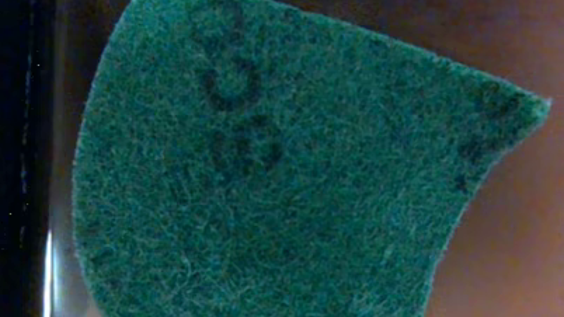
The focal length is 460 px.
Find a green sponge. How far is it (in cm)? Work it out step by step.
Pixel: (293, 143)
Endpoints: (75, 175), (428, 290)
Size in the image = sqrt((428 - 75)^2 + (290 - 175)^2) = 371 px
Actual size: about 5.9 cm
Distance = focal length * actual size / size in the image = 460 * 5.9 / 371 = 7.3 cm
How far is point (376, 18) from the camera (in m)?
0.090
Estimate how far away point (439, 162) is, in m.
0.070
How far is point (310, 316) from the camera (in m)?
0.075
